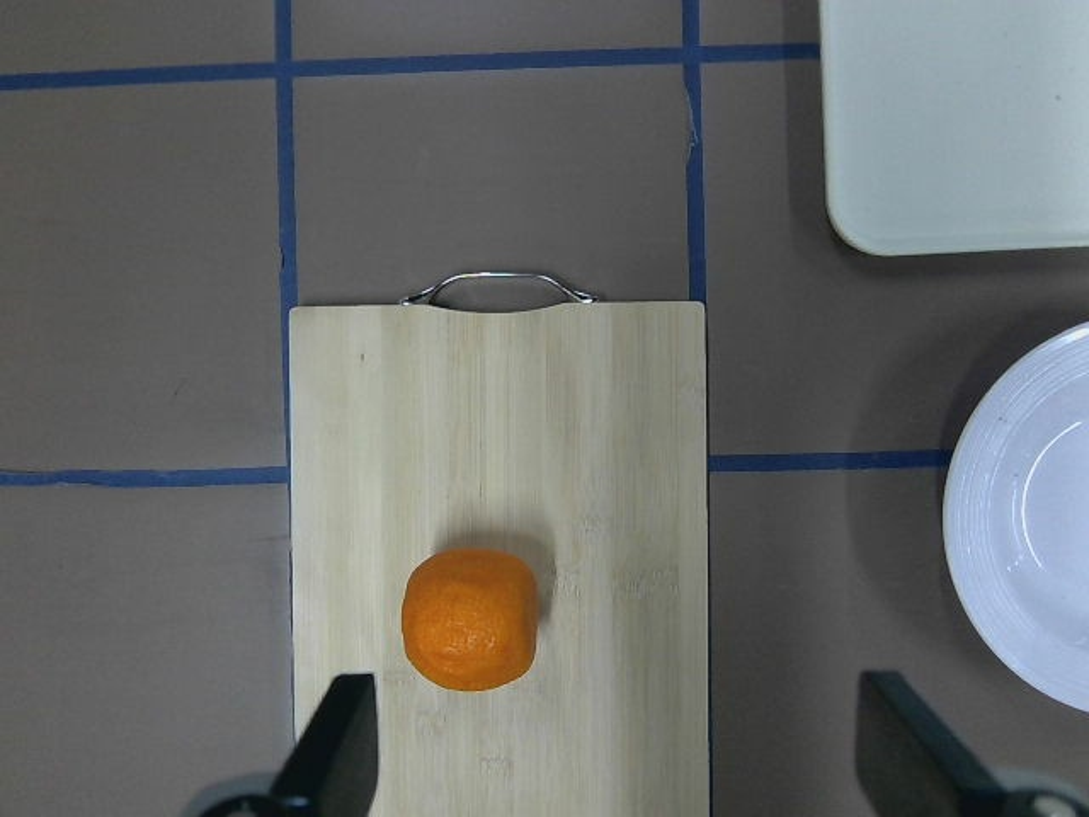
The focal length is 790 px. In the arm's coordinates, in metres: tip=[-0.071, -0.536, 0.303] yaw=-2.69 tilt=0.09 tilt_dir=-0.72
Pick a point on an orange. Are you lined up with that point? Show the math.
Orange: at (470, 596)
Where the gripper would land: (589, 498)
Error right in the picture ≈ -0.061 m
Error up in the picture ≈ -0.041 m
Picture right, in the arm's axes = (cos(yaw), sin(yaw)) = (cos(-2.69), sin(-2.69)) = (-0.900, -0.436)
Picture up, in the arm's axes = (-sin(yaw), cos(yaw)) = (0.436, -0.900)
Move = error right × picture right + error up × picture up = -0.061 × (-0.900, -0.436) + (-0.041) × (0.436, -0.900) = (0.037, 0.063) m
Target = tip + move = (-0.071, -0.536) + (0.037, 0.063) = (-0.034, -0.473) m
Distance to move = √(0.037² + 0.063²) = 0.073 m
Lined up (within 0.02 m)? 0.073 ≥ 0.02, so no
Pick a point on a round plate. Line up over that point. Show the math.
Round plate: at (1018, 468)
Where the gripper would land: (589, 498)
Error right in the picture ≈ 0.240 m
Error up in the picture ≈ 0.017 m
Picture right, in the arm's axes = (cos(yaw), sin(yaw)) = (cos(-2.69), sin(-2.69)) = (-0.900, -0.436)
Picture up, in the arm's axes = (-sin(yaw), cos(yaw)) = (0.436, -0.900)
Move = error right × picture right + error up × picture up = 0.240 × (-0.900, -0.436) + 0.017 × (0.436, -0.900) = (-0.209, -0.120) m
Target = tip + move = (-0.071, -0.536) + (-0.209, -0.120) = (-0.280, -0.656) m
Distance to move = √((-0.209)² + (-0.120)²) = 0.241 m
Lined up already (within 0.02 m)? 0.241 ≥ 0.02, so no
